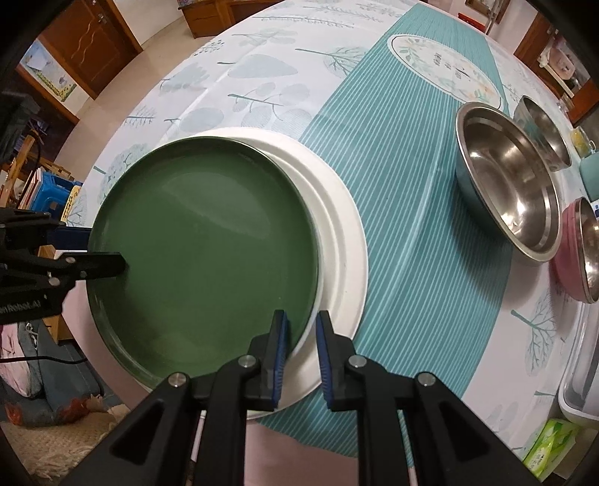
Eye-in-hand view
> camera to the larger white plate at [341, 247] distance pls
It's roughly 0.142 m from the lens.
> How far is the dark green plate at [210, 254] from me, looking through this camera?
The depth is 0.134 m.
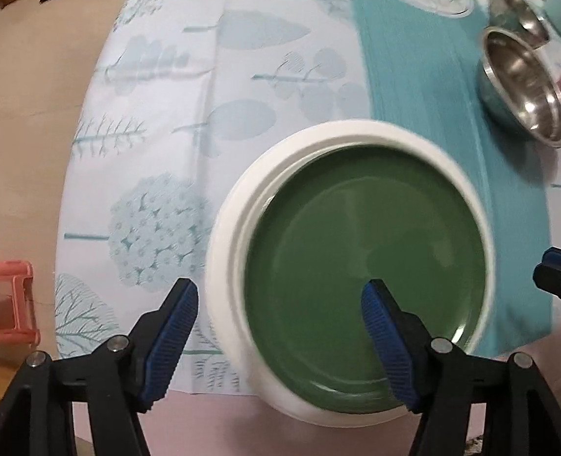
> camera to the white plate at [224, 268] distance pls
It's roughly 0.186 m from the lens.
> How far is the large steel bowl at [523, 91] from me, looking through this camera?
The depth is 0.254 m.
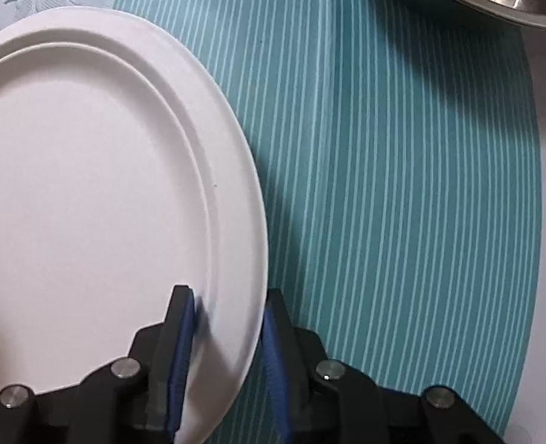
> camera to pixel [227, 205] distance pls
It's roughly 0.122 m from the lens.
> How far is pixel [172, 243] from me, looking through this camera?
The depth is 0.131 m.
